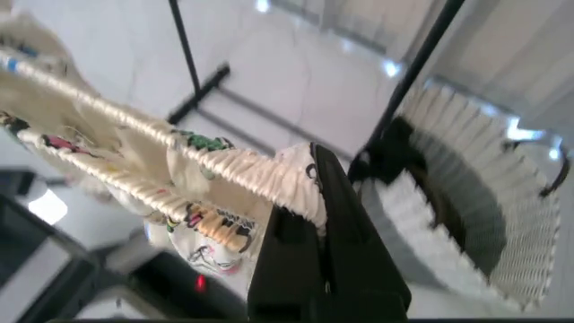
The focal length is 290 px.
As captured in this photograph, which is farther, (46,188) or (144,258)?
(46,188)

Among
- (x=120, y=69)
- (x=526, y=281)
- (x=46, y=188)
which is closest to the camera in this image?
(x=526, y=281)

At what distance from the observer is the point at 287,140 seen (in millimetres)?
1173

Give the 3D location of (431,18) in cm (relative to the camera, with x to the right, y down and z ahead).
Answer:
(60.7, -59.1, 117.4)

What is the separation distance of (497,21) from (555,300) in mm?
1006

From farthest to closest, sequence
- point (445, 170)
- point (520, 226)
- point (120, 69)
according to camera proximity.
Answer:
point (120, 69), point (445, 170), point (520, 226)

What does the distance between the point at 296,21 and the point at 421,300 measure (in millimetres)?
1380

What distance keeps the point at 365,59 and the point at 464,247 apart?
966mm

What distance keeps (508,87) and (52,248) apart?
5.265 feet

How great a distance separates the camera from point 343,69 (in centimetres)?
138.8

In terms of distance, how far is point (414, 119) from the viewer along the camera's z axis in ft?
2.730

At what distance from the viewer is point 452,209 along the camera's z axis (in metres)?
0.908

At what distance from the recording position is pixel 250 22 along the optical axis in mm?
1496

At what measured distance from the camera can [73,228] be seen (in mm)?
956

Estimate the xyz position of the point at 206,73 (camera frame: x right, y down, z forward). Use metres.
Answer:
(-0.348, -0.406, 1.315)

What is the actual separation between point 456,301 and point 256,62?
123.3 centimetres

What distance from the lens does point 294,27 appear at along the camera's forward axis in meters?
1.499

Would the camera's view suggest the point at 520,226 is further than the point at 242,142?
No

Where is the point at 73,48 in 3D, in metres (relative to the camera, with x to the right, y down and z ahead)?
(-0.963, -0.522, 1.317)

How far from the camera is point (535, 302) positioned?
529 mm

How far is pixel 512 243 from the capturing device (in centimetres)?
68.4

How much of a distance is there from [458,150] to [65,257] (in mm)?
932

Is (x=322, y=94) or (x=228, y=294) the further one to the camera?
(x=322, y=94)
